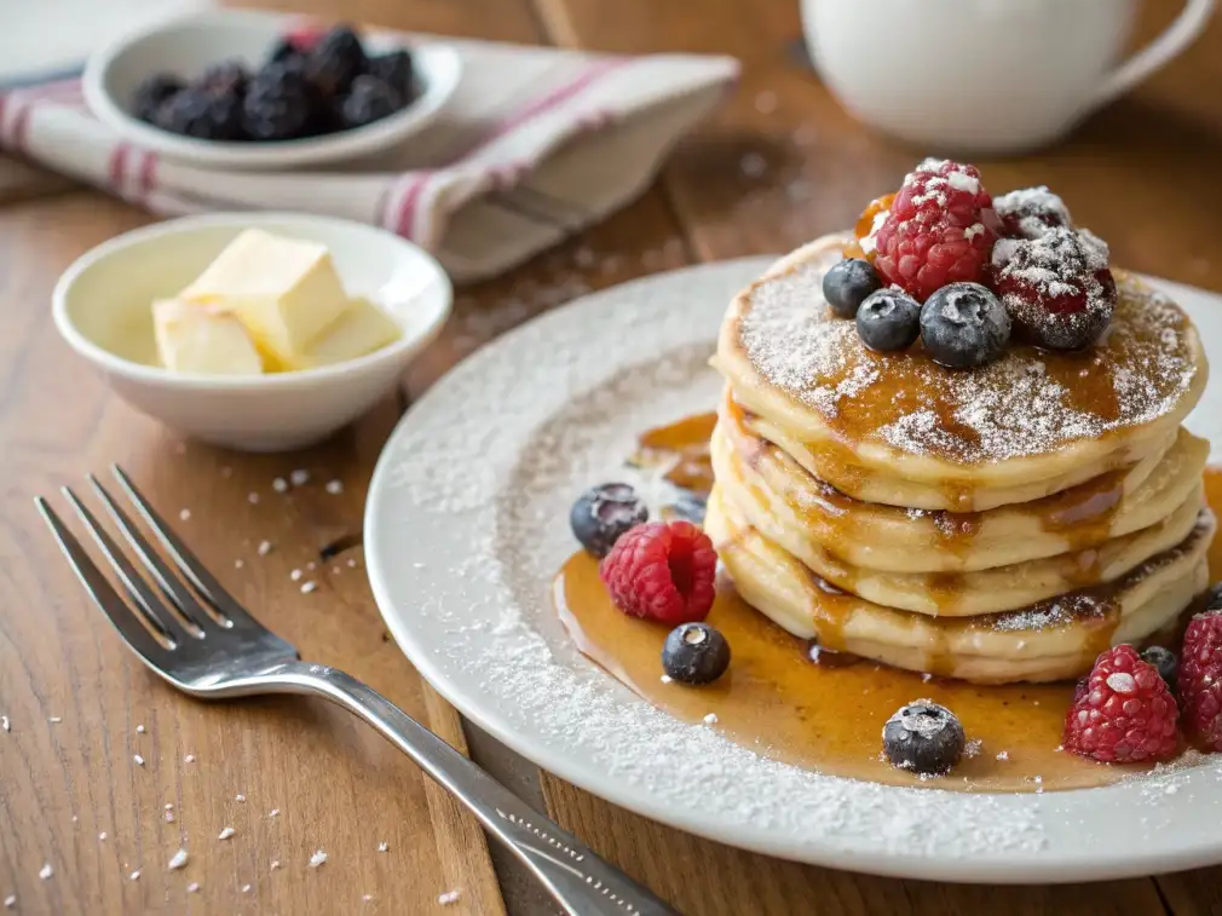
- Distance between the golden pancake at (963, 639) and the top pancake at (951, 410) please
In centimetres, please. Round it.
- Estimated: 5 cm.
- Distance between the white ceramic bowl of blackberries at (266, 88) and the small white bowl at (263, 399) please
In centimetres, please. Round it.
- Estimated: 14 cm.
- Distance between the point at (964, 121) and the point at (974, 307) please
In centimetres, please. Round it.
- Estimated: 20 cm.
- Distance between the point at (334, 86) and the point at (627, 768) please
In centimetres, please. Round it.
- Estimated: 27 cm.
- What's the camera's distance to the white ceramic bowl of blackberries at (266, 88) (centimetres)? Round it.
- It's about 61 cm away.
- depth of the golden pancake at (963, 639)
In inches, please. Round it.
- Around 18 in.
